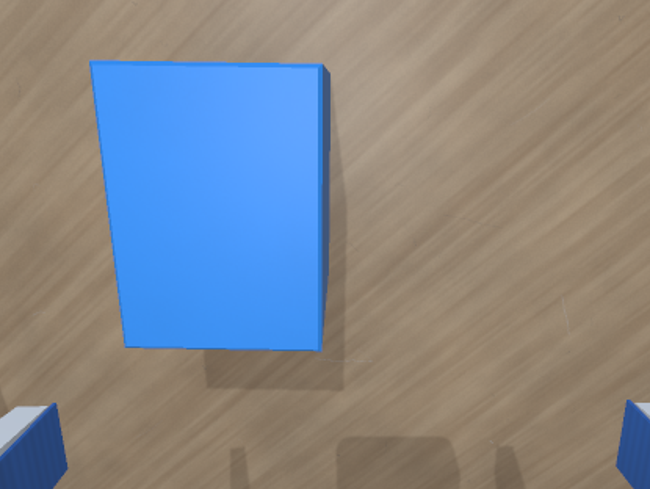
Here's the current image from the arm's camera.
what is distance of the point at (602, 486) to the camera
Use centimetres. 25.7
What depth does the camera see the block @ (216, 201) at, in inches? 5.6
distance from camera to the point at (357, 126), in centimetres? 20.9
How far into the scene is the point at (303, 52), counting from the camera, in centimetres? 20.2
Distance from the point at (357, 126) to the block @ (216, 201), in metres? 0.089
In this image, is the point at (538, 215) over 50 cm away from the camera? No.
